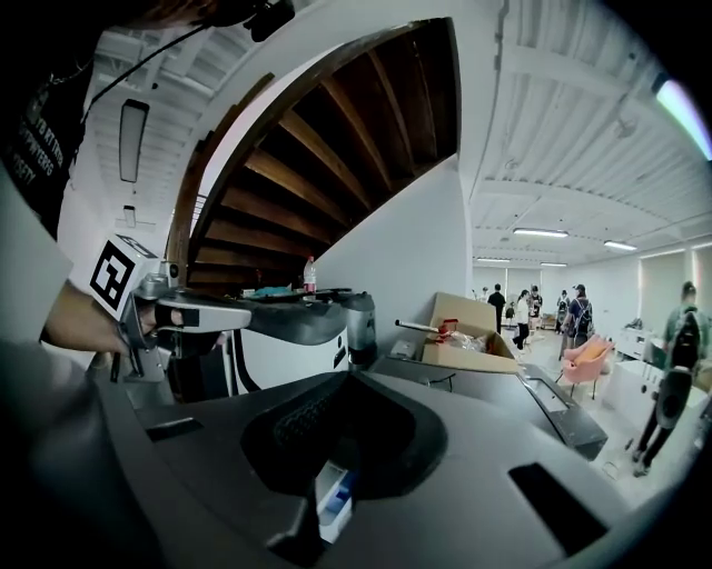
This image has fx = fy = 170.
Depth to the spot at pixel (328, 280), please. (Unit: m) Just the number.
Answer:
1.89
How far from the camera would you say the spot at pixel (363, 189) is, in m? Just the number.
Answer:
1.42
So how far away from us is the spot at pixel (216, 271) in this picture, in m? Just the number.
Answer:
1.27
